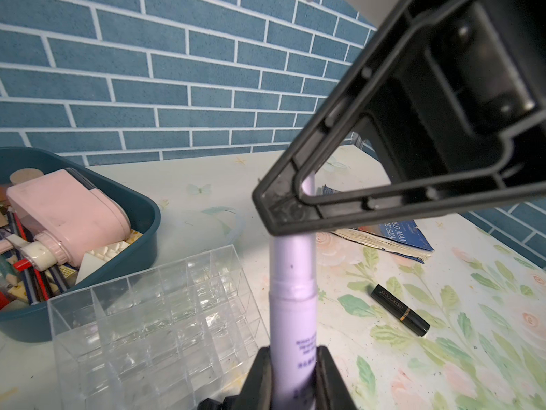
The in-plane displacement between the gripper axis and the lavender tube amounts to 0.2 cm right and 2.8 cm up.
